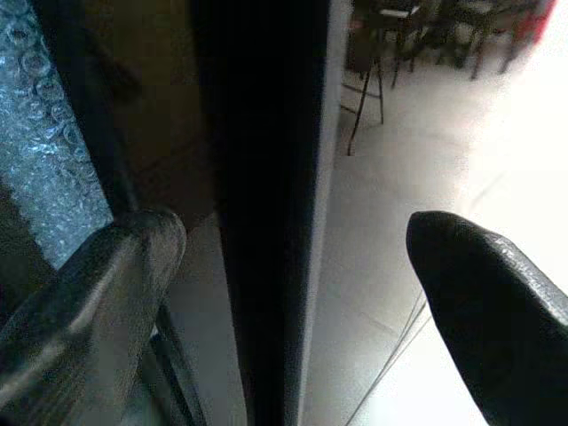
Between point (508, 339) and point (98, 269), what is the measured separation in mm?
75

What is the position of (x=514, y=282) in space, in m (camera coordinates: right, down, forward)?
(0.042, 0.013, 0.065)

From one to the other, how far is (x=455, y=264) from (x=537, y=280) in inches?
0.72

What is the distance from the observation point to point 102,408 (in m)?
0.062

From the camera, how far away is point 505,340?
0.216ft

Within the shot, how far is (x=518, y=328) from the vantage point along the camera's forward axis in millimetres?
63

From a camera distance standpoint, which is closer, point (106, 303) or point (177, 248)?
point (106, 303)

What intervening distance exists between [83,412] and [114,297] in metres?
0.018

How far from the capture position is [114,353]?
0.064 m

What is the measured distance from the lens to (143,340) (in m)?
0.076

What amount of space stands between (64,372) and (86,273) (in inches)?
0.62

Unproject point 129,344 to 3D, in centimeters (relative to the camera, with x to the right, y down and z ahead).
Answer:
(-3.0, 2.6, 7.0)

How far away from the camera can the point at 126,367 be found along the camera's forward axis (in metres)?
0.069

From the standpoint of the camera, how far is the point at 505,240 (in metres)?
0.073

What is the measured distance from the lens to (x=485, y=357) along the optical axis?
7.1 cm

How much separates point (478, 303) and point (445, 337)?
0.016 m

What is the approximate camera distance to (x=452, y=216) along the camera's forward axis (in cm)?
8.9

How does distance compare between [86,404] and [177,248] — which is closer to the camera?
[86,404]

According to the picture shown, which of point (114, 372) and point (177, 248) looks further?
point (177, 248)

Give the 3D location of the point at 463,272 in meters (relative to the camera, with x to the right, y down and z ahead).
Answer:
(0.039, 0.014, 0.078)

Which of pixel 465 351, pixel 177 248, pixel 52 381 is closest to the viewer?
pixel 52 381

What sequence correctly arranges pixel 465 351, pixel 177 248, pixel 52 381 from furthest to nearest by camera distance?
pixel 177 248
pixel 465 351
pixel 52 381

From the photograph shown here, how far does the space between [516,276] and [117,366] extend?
0.075 metres
